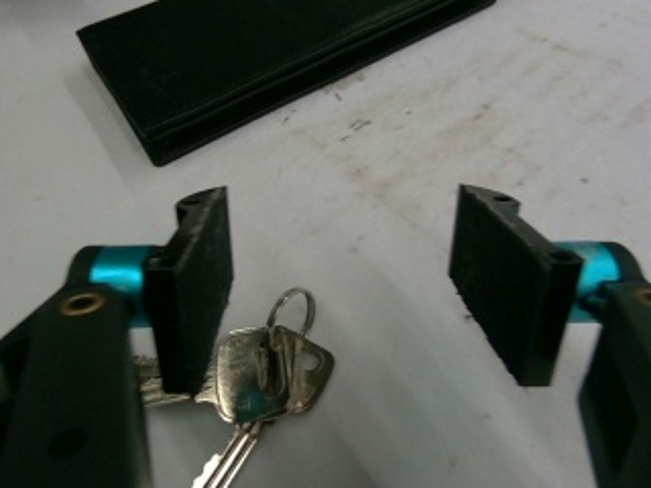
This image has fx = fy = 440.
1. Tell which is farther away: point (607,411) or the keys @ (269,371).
the keys @ (269,371)
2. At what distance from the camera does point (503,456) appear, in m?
approximately 0.105 m
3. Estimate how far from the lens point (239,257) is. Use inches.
approximately 5.7 in
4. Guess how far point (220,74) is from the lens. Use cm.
approximately 17.8 cm
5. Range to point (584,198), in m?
approximately 0.152 m
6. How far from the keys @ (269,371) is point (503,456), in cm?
approximately 6.0 cm
